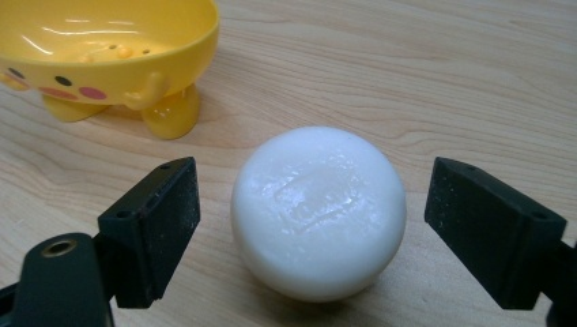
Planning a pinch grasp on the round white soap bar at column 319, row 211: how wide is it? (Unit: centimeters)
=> Width-wise, the round white soap bar at column 319, row 211 comes in at 6.0 cm.
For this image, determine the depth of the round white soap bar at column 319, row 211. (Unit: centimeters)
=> The range from the camera to the round white soap bar at column 319, row 211 is 10.0 cm.
